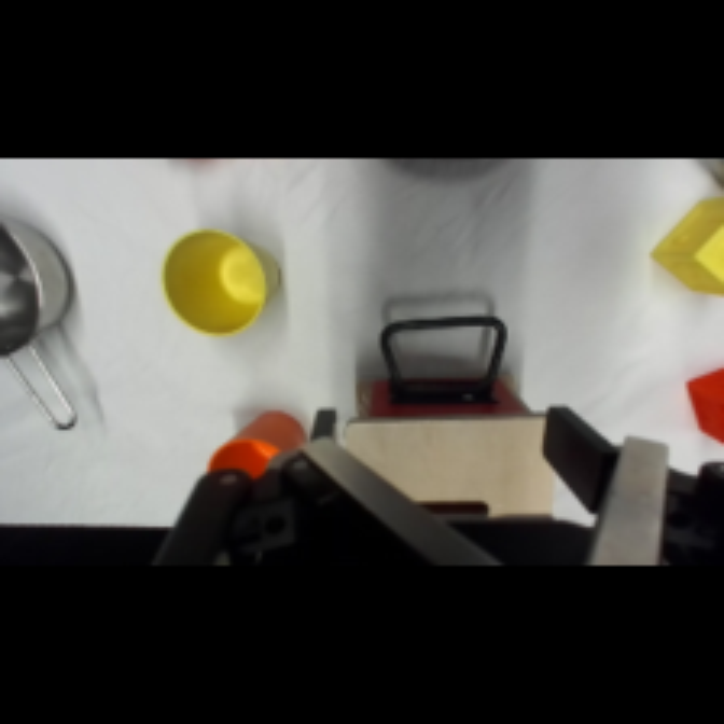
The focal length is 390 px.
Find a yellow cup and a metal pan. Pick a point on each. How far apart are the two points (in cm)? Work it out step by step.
Yellow cup: at (218, 282), depth ~ 36.8 cm
Metal pan: at (46, 286), depth ~ 34.4 cm
Offset across the image ~ 14.2 cm
Depth offset = 36.8 - 34.4 = 2.4 cm
Distance = sqrt(offset across the image**2 + depth offset**2) = sqrt(14.2**2 + 2.4**2) = 14.4 cm
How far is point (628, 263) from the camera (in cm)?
35.4
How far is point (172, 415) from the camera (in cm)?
41.9
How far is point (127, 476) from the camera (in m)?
0.445
